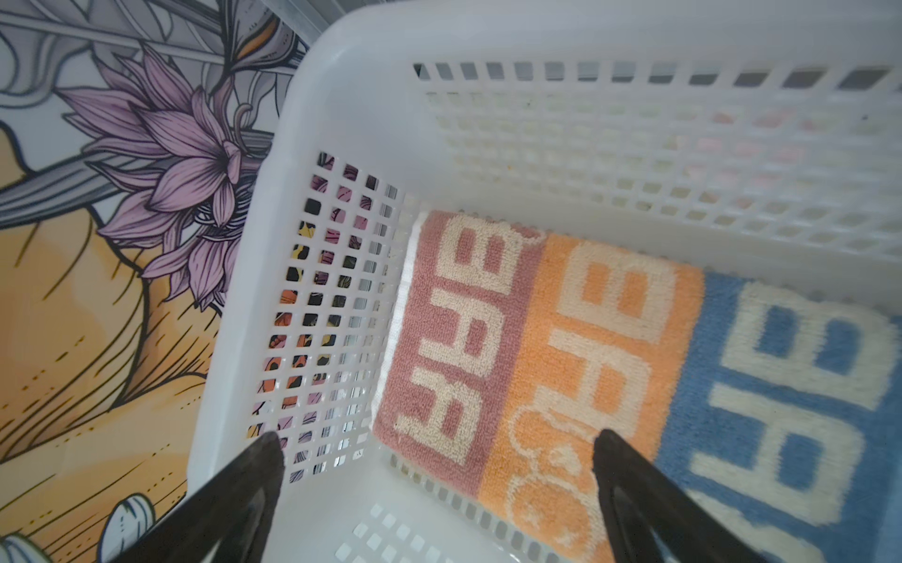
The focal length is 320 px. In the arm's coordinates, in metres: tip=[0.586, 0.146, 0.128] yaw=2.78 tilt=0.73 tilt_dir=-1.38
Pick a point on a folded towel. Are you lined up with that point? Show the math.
Folded towel: at (585, 351)
Where the gripper would land if it went straight down: (493, 402)
Error right in the image ~ 0.041 m
Error up in the image ~ 0.024 m
Image right, in the arm's axes = (cos(yaw), sin(yaw)) = (cos(2.78), sin(2.78)) = (-0.935, 0.354)
Image up, in the arm's axes = (-sin(yaw), cos(yaw)) = (-0.354, -0.935)
Move = error right * image right + error up * image up = 0.041 * (-0.935, 0.354) + 0.024 * (-0.354, -0.935) = (-0.047, -0.008) m
New position = tip + move = (0.586, 0.146) + (-0.047, -0.008) = (0.539, 0.138) m
Length of the move = sqrt((-0.047)**2 + (-0.008)**2) = 0.048 m
Lined up (within 0.02 m)? 0.048 >= 0.02, so no
